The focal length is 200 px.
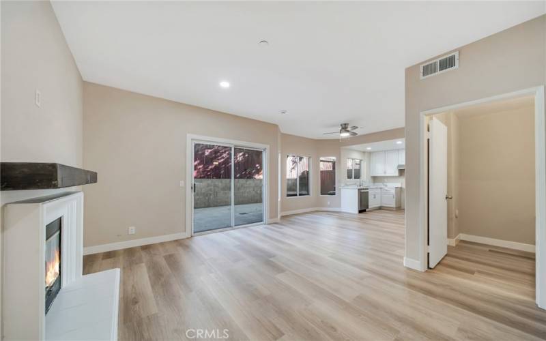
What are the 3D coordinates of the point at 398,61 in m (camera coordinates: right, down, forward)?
(1.62, -1.40, 2.57)

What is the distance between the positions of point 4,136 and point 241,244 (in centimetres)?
309

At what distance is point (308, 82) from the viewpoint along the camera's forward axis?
316cm

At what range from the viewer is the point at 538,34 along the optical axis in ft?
6.13

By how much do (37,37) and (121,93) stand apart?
7.01 feet

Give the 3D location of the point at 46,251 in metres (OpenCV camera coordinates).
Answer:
(-1.55, 0.56, 1.38)

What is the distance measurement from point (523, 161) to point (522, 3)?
3062 millimetres

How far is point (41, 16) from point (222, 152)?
11.0 ft

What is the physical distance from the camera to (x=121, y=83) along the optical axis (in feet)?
10.6

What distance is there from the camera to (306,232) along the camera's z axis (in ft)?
14.7

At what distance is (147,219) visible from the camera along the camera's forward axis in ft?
11.9

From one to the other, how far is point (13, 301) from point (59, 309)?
2.12 ft

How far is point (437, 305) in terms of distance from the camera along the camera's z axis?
1.89 meters

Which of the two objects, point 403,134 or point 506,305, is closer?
point 506,305

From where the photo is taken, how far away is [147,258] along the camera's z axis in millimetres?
2996

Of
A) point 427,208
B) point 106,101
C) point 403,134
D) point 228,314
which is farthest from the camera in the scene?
point 403,134

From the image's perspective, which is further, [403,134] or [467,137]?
[403,134]

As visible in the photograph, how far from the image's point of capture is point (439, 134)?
2.82m

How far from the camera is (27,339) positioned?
95cm

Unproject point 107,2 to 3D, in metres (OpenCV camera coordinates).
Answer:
(-1.43, -1.46, 1.74)

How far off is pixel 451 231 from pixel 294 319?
364cm

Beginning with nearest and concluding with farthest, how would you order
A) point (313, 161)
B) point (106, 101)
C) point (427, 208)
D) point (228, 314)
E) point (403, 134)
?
point (228, 314), point (427, 208), point (106, 101), point (403, 134), point (313, 161)

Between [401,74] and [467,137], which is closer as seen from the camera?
[401,74]
